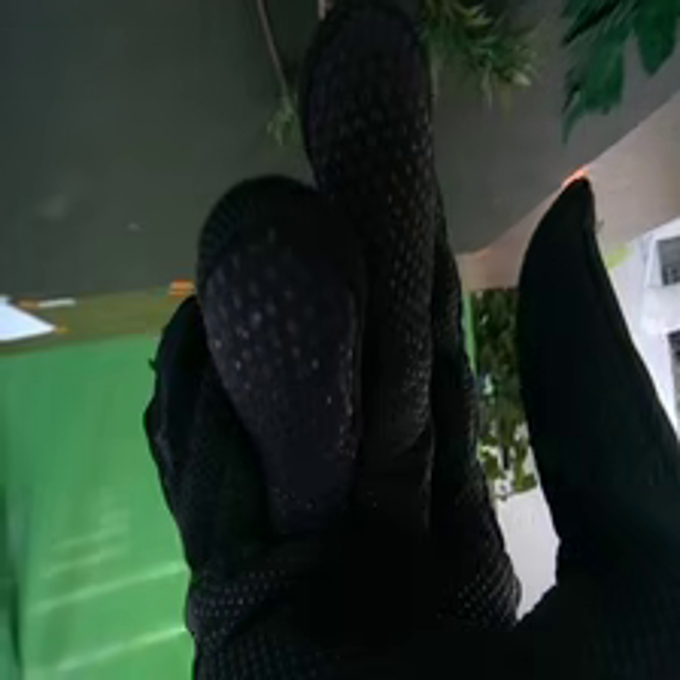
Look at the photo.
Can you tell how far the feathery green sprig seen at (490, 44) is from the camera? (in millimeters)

144 millimeters

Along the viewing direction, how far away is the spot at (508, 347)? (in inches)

109.7 inches

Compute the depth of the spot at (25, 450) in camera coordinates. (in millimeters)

1073 millimeters

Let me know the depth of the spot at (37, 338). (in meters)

0.334 meters

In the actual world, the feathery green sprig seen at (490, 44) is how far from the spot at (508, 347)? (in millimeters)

2938 millimeters

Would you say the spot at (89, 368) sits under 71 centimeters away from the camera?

no

